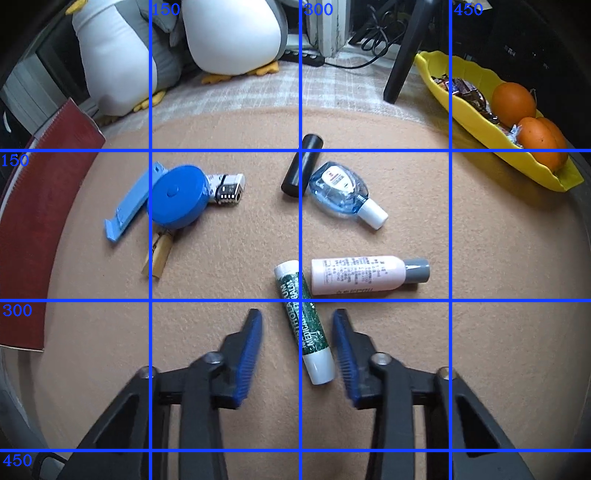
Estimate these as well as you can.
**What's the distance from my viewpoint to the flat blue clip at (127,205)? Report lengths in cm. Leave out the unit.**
15.8

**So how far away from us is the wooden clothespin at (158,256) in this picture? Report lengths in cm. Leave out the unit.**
13.9

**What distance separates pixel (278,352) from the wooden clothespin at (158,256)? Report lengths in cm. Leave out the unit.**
10.4

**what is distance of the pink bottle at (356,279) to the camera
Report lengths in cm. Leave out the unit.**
11.7

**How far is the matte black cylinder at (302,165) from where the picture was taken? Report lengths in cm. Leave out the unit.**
14.8

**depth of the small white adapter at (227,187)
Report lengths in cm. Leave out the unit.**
15.1

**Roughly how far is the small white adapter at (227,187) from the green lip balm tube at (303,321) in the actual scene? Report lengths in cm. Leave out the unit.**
10.5

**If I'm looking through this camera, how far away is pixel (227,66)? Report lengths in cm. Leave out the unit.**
19.4

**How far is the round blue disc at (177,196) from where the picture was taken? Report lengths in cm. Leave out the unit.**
13.6

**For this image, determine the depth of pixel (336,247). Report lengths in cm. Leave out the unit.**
14.3

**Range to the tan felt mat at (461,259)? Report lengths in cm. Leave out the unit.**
13.5

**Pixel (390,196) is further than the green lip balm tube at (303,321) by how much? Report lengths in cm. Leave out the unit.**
3.6

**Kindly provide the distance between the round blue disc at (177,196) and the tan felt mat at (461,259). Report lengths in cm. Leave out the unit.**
20.5

